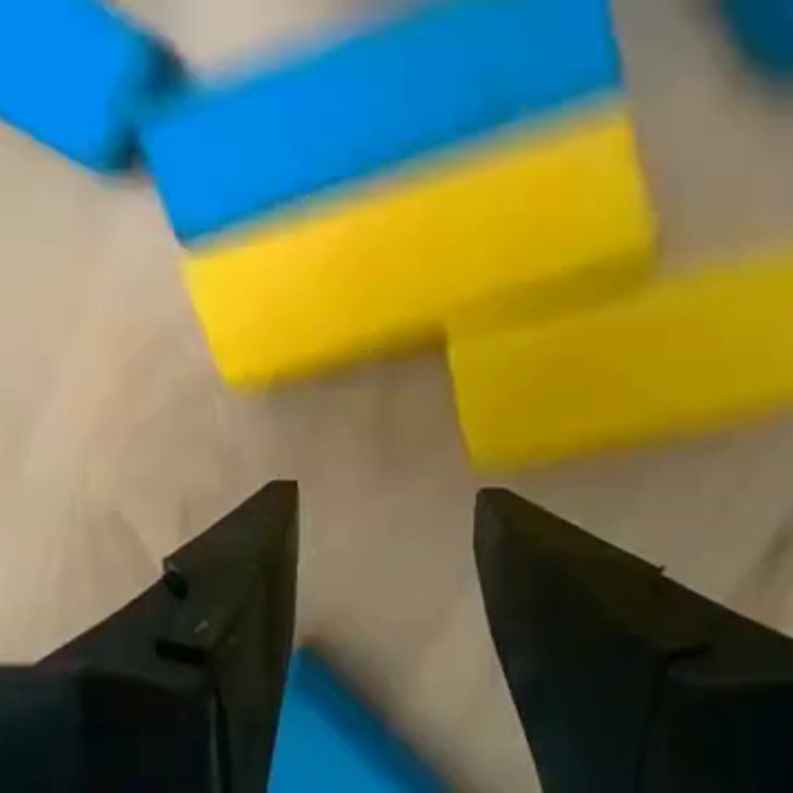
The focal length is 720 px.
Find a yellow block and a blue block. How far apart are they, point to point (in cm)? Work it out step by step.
Yellow block: pixel (791, 329), depth ≈ 11.4 cm
Blue block: pixel (58, 67), depth ≈ 11.7 cm
Gap across the image ≈ 12.7 cm
Depth gap = 11.7 − 11.4 = 0.3 cm
Distance = √(gap across the image² + depth gap²) = √(12.7² + 0.3²) = 12.7 cm
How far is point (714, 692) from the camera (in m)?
0.051
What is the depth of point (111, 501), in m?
0.149
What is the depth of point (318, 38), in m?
0.124
